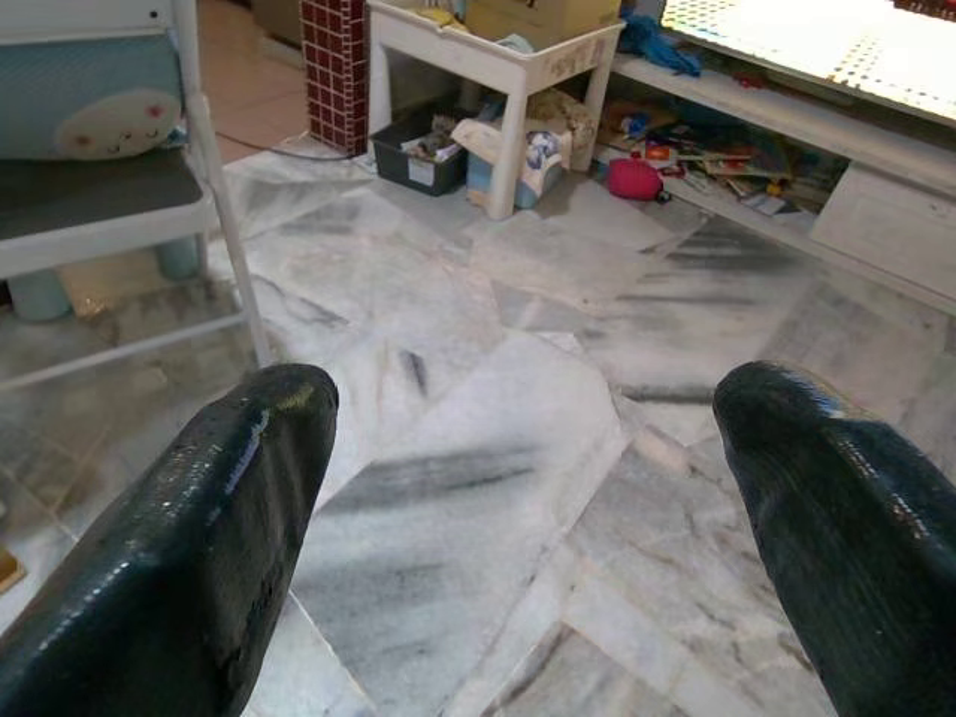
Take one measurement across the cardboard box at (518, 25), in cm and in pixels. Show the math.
Actual size ≈ 33.9 cm
Edges: (466, 25), (607, 25)
Apparent size = 607 - 466 = 141 px
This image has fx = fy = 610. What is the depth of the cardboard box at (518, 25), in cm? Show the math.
Distance = focal length * actual size / apparent size = 610 * 33.9 / 141 = 146.7 cm
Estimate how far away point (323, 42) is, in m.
1.510
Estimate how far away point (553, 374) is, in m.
1.156
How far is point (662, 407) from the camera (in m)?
1.127
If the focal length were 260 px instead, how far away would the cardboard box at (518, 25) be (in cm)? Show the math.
Distance = focal length * actual size / apparent size = 260 * 33.9 / 141 = 62.5 cm
